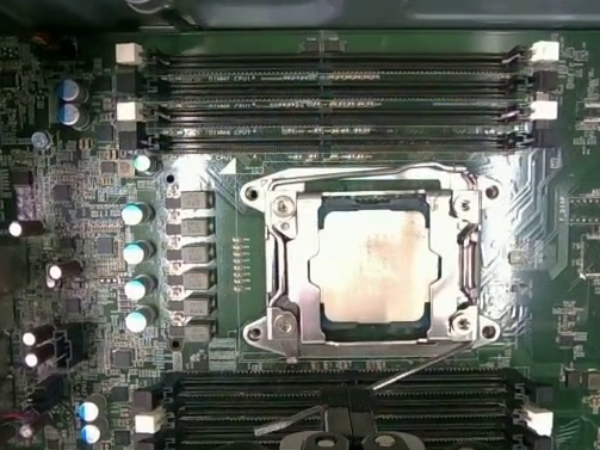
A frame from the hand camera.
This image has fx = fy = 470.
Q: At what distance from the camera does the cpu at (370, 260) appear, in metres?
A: Approximately 0.182 metres.
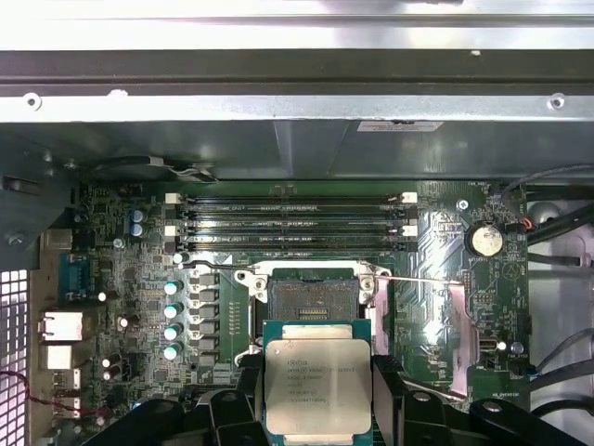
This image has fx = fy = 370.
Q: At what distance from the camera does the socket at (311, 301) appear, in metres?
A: Approximately 0.240 metres.
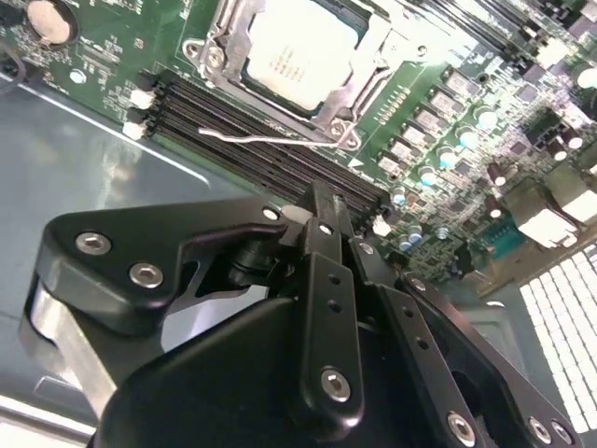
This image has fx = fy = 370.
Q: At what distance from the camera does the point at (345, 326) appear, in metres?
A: Approximately 0.077 metres.
